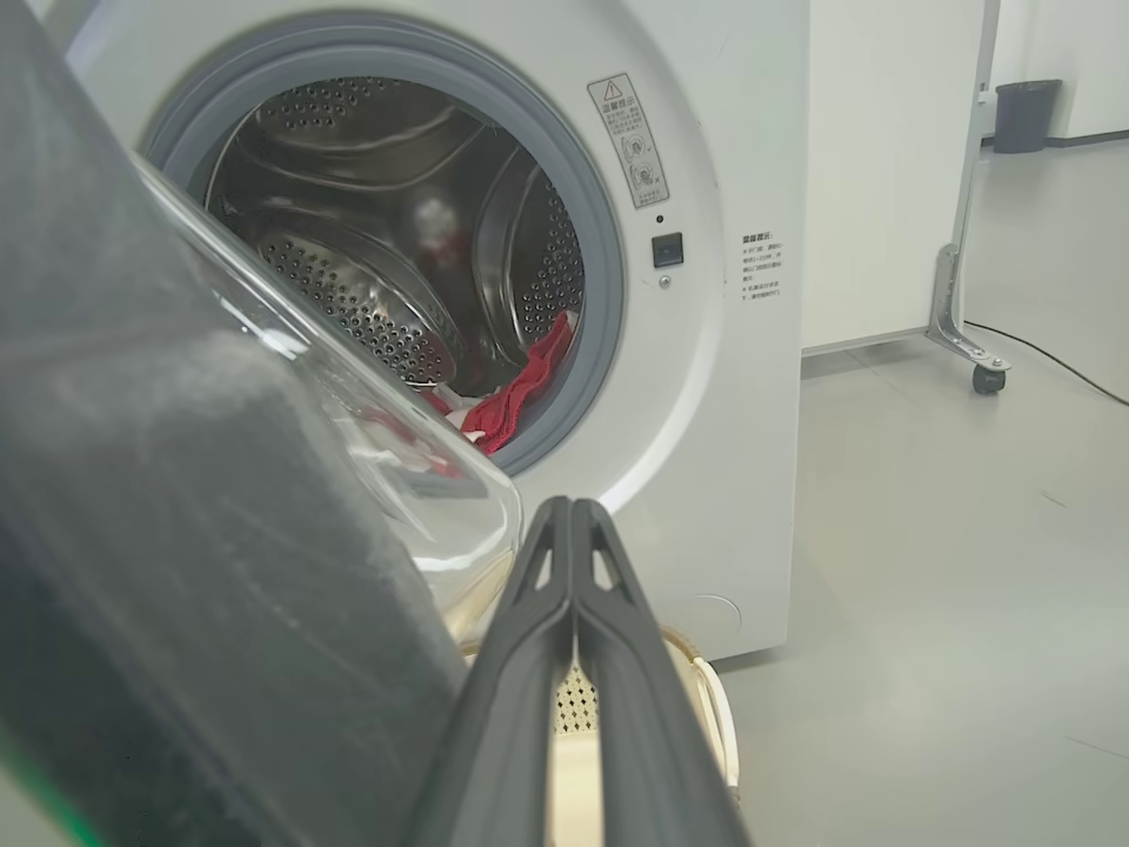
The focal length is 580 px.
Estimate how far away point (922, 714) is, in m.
0.564
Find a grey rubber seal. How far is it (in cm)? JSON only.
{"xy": [308, 48], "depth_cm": 31.5}
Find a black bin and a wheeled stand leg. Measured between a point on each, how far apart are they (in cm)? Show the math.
Black bin: at (1024, 98), depth ≈ 245.9 cm
Wheeled stand leg: at (988, 380), depth ≈ 102.8 cm
Gap across the image ≈ 196.1 cm
Depth gap = 245.9 − 102.8 = 143.1 cm
Straight-line distance = √(gap across the image² + depth gap²) = √(196.1² + 143.1²) = 242.8 cm
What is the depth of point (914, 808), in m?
0.494
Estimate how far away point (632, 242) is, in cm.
39.3
